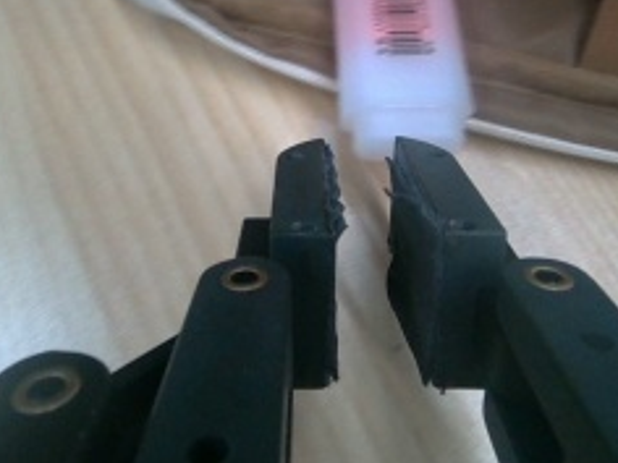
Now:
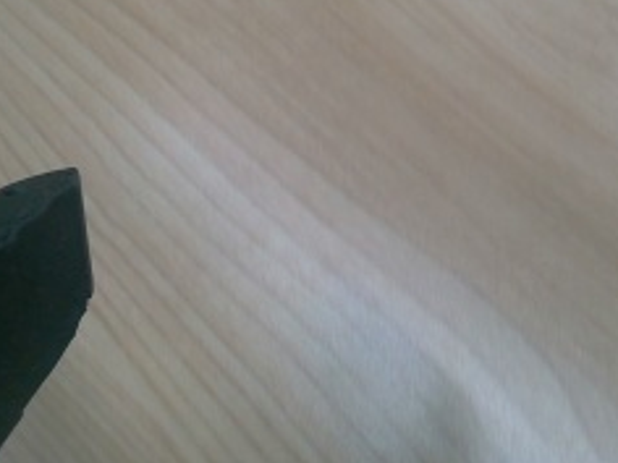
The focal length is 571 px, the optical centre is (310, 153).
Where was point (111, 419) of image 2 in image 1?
out of view
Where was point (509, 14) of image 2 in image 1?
out of view
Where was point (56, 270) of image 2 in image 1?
on the gripper
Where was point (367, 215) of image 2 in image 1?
out of view
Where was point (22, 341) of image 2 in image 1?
on the gripper
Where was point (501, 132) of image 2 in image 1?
out of view
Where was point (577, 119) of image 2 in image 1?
out of view
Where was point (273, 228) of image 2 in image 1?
out of view
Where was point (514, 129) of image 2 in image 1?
out of view
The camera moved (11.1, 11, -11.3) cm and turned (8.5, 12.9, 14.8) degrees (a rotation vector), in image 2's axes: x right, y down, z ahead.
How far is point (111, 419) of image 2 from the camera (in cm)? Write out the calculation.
In image 1: out of view, so can't triangulate
Depth by eye ≈ 14.3 cm
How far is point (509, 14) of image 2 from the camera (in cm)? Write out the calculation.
In image 1: out of view, so can't triangulate
Depth by eye ≈ 22.3 cm
